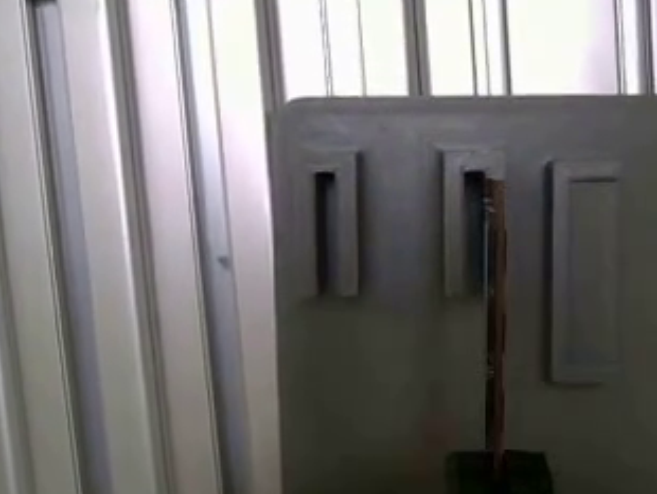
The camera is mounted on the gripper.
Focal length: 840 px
Query: Give the depth of the point at 90,297 relative to the camera.
a. 42.8 cm
b. 24.0 cm
Result: b
Query: Compute the depth of the point at 363,18 in camera coordinates.
a. 41.9 cm
b. 22.5 cm
c. 144.8 cm
d. 77.9 cm
Result: b
Query: What depth does the camera see the point at 278,172 at?
a. 42.7 cm
b. 11.1 cm
c. 21.7 cm
Result: c
Query: From this vantage point, how far off is the point at 634,41?
a. 10.0 cm
b. 14.8 cm
c. 32.4 cm
d. 21.9 cm
Result: d
Query: Compute the depth of the point at 259,140 in camera coordinates.
a. 6.2 cm
b. 23.1 cm
c. 3.2 cm
d. 12.0 cm
Result: b
Query: If you stretched a string from the point at 259,140 straight to the point at 634,41, how long would it be?
a. 52.4 cm
b. 10.5 cm
c. 30.7 cm
d. 18.0 cm
Result: b
Query: Not the pixel distance, the real one: how far is the point at 653,280 from the point at 90,297?
a. 30.7 cm
b. 15.4 cm
c. 7.7 cm
d. 61.1 cm
Result: b
